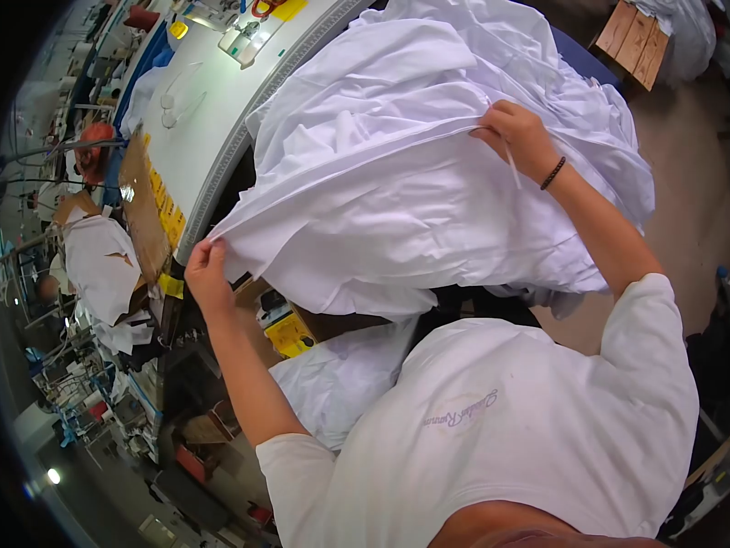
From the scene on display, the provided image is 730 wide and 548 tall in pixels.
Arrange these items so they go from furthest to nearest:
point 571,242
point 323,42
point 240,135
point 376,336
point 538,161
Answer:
point 376,336, point 240,135, point 323,42, point 571,242, point 538,161

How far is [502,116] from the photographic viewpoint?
0.241 meters

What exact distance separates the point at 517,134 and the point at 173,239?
79.1cm

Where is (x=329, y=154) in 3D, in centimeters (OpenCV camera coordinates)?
(-5.1, -15.4, 34.3)

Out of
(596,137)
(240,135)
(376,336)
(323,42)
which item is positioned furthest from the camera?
(376,336)

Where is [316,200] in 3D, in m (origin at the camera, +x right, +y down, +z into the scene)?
(-0.060, -0.087, 0.326)

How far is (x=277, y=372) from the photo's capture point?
36.28 inches

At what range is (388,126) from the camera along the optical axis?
0.359 m

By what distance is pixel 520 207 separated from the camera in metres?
0.336

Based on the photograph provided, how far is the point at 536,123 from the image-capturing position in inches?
9.20

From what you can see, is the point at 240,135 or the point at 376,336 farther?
the point at 376,336

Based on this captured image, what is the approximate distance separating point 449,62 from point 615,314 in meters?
0.395

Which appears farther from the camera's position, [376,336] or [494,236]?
[376,336]

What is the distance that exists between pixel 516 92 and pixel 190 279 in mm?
531

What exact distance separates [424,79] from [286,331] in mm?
807

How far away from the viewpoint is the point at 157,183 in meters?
0.610

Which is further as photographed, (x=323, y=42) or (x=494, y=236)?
(x=323, y=42)

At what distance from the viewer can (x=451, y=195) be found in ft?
1.137

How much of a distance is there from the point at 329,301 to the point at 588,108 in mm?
539

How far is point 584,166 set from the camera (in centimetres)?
28.9

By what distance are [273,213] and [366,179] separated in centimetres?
12.0

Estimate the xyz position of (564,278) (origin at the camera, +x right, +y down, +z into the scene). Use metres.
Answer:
(0.326, 0.007, 0.378)

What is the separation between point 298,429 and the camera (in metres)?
0.344
